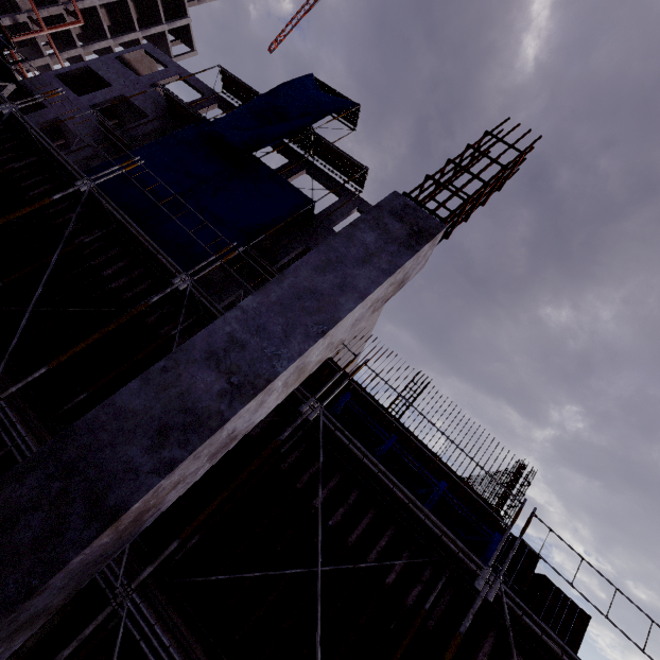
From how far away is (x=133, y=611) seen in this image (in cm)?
479

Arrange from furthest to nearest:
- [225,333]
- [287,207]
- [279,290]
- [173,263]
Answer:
1. [287,207]
2. [173,263]
3. [279,290]
4. [225,333]

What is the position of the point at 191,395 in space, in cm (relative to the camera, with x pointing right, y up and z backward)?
(-86, -40, -209)

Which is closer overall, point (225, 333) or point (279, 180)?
point (225, 333)

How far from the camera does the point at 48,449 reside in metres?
1.86

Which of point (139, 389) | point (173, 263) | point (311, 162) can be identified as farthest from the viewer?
point (311, 162)

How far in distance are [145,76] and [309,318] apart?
2815cm

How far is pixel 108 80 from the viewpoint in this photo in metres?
21.4

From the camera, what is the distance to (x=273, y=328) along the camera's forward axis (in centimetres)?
237

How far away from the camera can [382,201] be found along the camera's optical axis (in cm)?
311

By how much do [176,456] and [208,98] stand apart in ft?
84.7

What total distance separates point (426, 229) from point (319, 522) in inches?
191

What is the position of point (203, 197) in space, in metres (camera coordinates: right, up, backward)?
(-5.73, 5.96, -15.22)

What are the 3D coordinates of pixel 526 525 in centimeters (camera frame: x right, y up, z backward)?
(342, -340, -595)

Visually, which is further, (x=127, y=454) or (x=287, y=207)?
(x=287, y=207)

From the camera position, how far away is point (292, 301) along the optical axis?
2.49 meters

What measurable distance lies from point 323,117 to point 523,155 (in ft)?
58.8

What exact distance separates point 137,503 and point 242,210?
15030 millimetres

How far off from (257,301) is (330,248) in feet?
2.53

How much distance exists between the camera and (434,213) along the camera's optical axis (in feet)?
10.4

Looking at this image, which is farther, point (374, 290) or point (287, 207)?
point (287, 207)

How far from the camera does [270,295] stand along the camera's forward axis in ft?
8.20

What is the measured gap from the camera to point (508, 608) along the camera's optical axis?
244 inches
